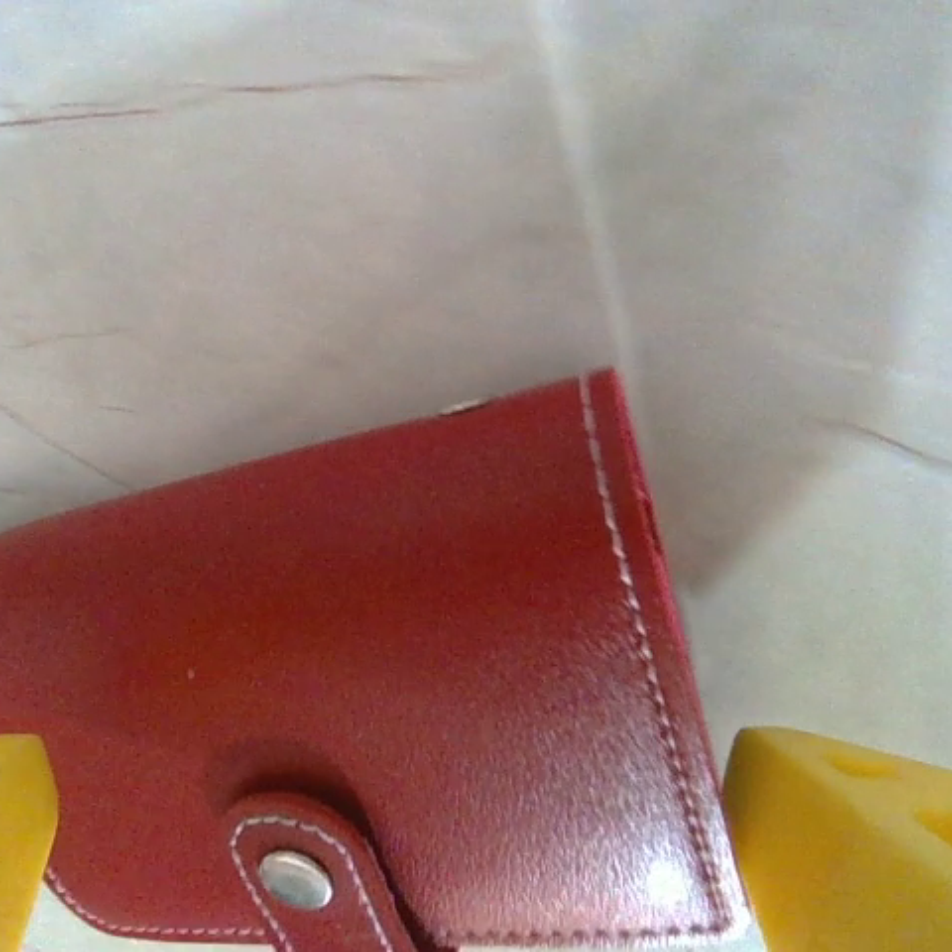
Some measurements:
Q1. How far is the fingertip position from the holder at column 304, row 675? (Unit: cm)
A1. 1.7

